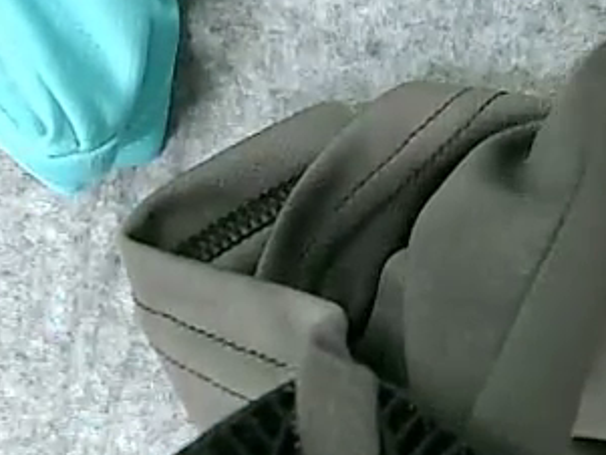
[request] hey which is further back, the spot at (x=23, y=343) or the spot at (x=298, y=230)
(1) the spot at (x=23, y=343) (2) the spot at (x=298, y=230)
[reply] 1
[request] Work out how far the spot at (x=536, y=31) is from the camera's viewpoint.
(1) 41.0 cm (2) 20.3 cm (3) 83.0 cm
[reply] 2
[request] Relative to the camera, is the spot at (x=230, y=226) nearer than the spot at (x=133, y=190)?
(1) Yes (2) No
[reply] 1
